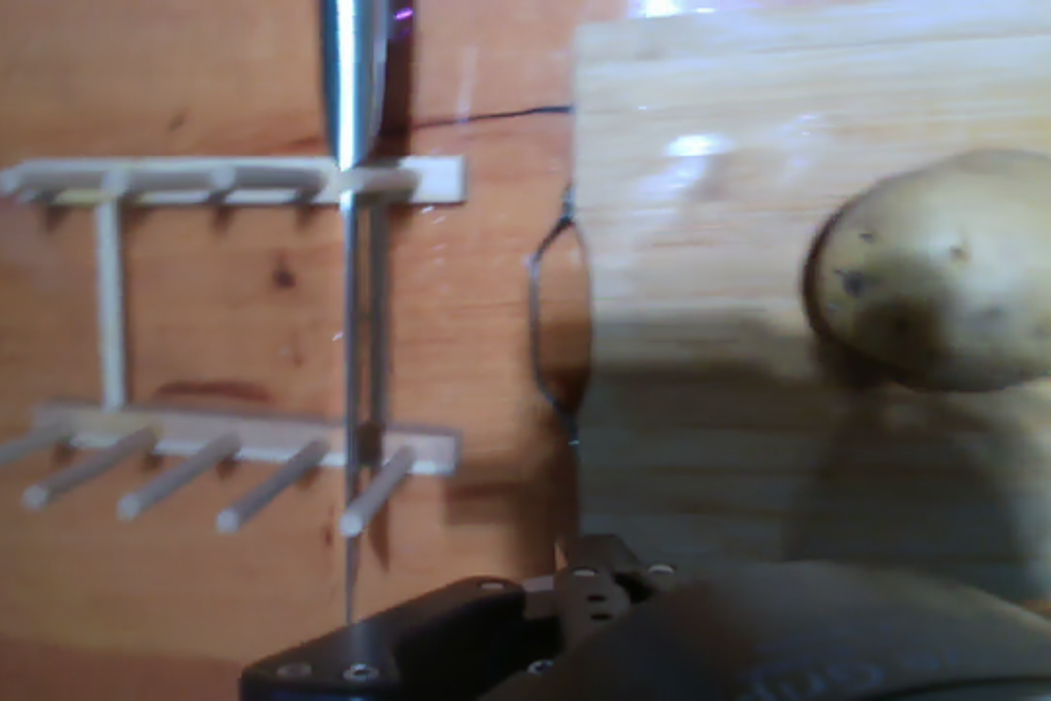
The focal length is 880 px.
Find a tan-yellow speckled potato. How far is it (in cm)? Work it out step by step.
Pixel: (931, 273)
Endpoints: (930, 166), (930, 388)
Size in the image = 388 − 166 = 222 px
Physical size ≈ 7.8 cm
Depth = focal length × physical size ÷ size in the image = 880 × 7.8 ÷ 222 = 30.9 cm
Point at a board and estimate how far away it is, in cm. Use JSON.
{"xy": [754, 110], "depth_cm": 35.0}
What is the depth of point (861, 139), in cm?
34.4
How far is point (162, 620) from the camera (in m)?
0.462
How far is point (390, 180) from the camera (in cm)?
32.5
